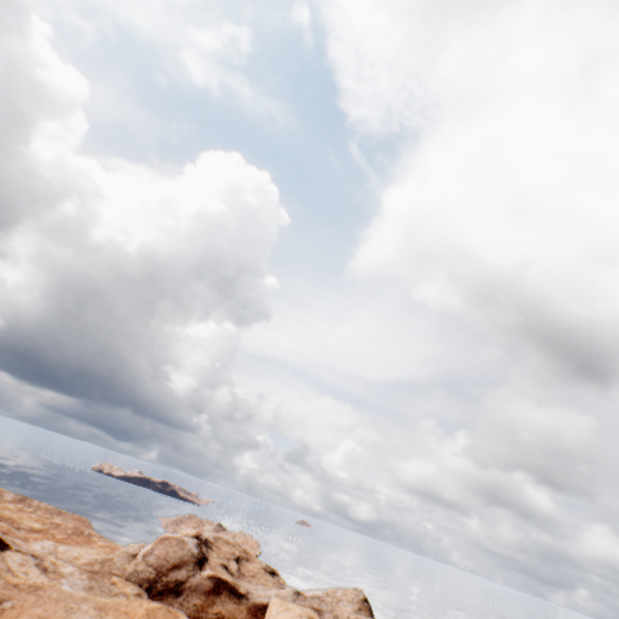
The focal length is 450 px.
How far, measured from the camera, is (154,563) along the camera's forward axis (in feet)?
130

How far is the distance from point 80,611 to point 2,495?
102 ft

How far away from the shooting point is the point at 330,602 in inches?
1635

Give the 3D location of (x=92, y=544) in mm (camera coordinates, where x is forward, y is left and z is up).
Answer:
(45686, 23870, -26160)

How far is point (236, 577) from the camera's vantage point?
4494cm

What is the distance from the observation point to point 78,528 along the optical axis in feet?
156

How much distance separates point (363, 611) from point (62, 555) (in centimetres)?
2953

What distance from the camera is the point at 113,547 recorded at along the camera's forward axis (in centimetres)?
4732

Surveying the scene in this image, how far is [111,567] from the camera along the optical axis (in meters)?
39.4

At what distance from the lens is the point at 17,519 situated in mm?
42632

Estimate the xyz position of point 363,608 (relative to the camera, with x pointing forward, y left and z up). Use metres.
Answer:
(41.95, -5.33, -29.99)

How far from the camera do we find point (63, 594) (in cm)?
2500

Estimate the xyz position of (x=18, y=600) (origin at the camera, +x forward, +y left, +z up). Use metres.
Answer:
(22.37, 16.01, -16.15)

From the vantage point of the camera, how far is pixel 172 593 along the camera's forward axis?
3779cm

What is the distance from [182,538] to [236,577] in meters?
8.16
